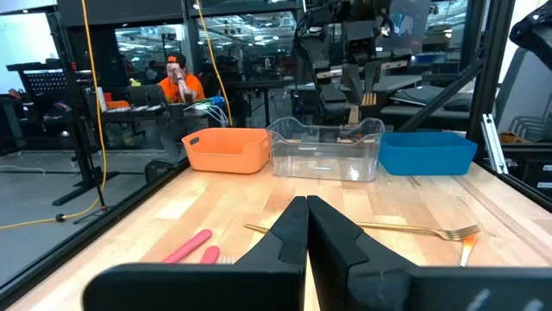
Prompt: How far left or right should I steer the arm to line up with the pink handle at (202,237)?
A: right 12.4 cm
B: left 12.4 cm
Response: B: left 12.4 cm

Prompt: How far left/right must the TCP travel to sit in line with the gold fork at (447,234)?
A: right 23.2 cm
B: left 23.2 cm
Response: A: right 23.2 cm

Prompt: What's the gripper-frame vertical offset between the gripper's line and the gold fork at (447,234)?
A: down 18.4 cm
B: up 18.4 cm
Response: A: down 18.4 cm

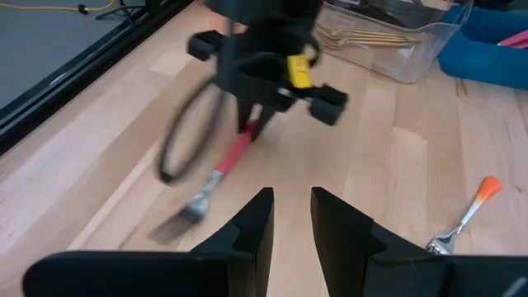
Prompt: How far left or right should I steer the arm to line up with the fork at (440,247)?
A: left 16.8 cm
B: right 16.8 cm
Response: B: right 16.8 cm

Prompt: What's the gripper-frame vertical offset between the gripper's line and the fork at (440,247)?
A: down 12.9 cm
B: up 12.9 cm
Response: A: down 12.9 cm

